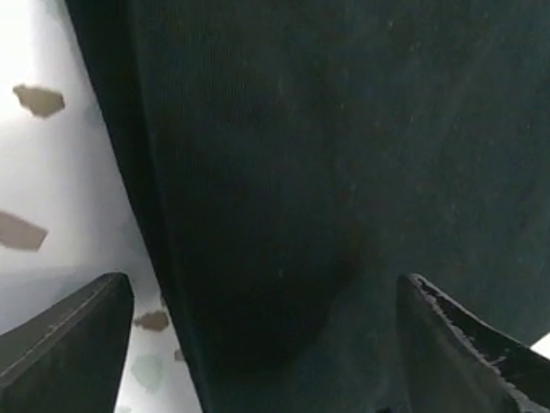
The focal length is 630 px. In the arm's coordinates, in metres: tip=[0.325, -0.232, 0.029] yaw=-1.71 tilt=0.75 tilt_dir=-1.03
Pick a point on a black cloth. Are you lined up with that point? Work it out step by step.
Black cloth: at (401, 28)
Going straight down, the gripper lands at: (260, 284)
Gap right in the picture ≈ 0.042 m
Gap up in the picture ≈ 0.055 m
Picture right, in the arm's axes = (cos(yaw), sin(yaw)) = (cos(-1.71), sin(-1.71)) = (-0.139, -0.990)
Picture up, in the arm's axes = (-sin(yaw), cos(yaw)) = (0.990, -0.139)
Move = gap right * picture right + gap up * picture up = 0.042 * (-0.139, -0.990) + 0.055 * (0.990, -0.139) = (0.049, -0.049) m
Goal = tip + move = (0.325, -0.232) + (0.049, -0.049) = (0.374, -0.281) m
Distance to move = sqrt(0.049^2 + (-0.049)^2) = 0.069 m
Lined up (within 0.02 m)? 0.069 >= 0.02, so no
